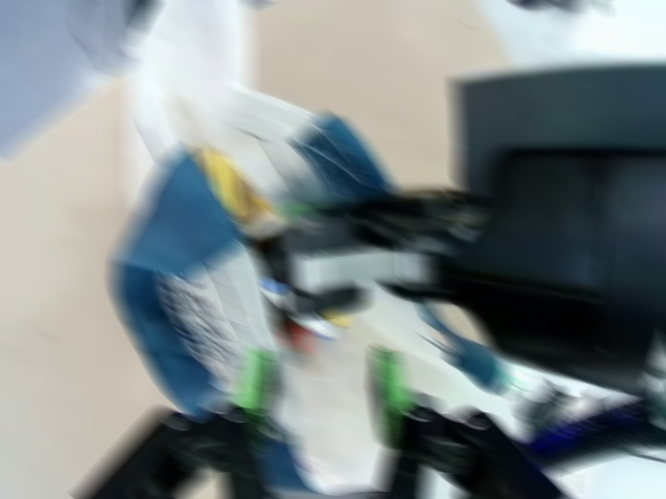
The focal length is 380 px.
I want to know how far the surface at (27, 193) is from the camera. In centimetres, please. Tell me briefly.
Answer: 30.3 cm from the camera.
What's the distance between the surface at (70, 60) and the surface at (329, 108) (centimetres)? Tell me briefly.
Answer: Best guess: 115.4 cm.
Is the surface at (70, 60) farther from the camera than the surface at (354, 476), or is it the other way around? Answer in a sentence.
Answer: The surface at (70, 60) lies farther out.
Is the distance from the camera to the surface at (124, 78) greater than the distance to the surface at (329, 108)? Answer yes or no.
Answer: no
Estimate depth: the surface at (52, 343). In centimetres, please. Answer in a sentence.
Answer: It's roughly 32.5 cm from the lens.
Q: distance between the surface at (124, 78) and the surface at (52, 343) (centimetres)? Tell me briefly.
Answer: Around 30.1 cm, point to point.
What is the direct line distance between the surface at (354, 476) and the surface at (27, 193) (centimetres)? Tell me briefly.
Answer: About 56.5 cm apart.
